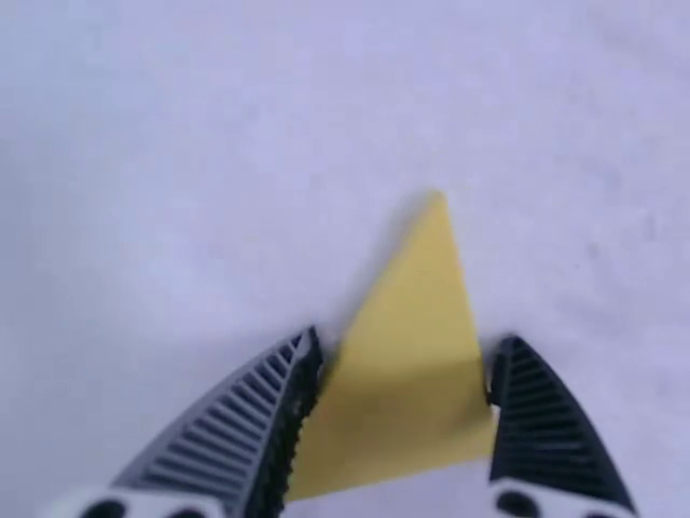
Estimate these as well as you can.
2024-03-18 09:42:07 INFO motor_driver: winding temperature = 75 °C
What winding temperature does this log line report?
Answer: 75 °C
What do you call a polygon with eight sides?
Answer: A polygon with eight sides is called an octagon.
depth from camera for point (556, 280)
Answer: 0.11m
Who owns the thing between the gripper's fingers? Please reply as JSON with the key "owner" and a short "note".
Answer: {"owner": null, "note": "The photo can't show who owns it."}
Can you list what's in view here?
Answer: I can see a yellow triangular piece, two black ridged gripper fingers and a pale, plain surface.
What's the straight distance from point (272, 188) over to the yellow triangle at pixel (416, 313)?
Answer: 0.04m
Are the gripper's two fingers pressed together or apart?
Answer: Apart
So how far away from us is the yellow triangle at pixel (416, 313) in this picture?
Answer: 0.11m
